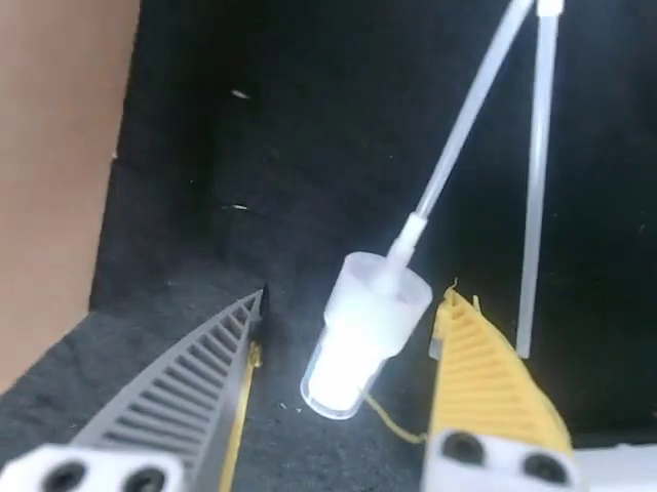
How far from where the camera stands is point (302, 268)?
0.14 m

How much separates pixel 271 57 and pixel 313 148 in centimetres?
2.6

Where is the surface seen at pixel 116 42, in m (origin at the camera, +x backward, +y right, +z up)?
(-0.118, -0.050, 0.049)

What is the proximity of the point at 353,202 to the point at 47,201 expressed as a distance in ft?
0.25

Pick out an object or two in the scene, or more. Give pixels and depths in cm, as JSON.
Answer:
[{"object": "thin dip tube", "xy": [363, 334], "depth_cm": 11.5}]

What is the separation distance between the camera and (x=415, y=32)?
0.12 metres

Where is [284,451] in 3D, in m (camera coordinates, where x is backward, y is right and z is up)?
(-0.158, -0.011, -0.071)

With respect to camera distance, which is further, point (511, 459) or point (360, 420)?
point (360, 420)

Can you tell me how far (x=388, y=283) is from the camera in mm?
114

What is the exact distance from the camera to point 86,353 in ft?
0.52

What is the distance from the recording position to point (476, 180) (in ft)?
0.41

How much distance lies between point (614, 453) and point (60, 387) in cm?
18.0

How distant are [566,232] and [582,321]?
2.7cm

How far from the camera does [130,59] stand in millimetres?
128

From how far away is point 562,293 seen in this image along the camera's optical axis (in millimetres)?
129

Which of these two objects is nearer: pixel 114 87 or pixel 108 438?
pixel 108 438

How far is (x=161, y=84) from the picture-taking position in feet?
0.42

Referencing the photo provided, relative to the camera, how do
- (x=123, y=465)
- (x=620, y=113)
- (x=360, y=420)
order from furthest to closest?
1. (x=360, y=420)
2. (x=620, y=113)
3. (x=123, y=465)
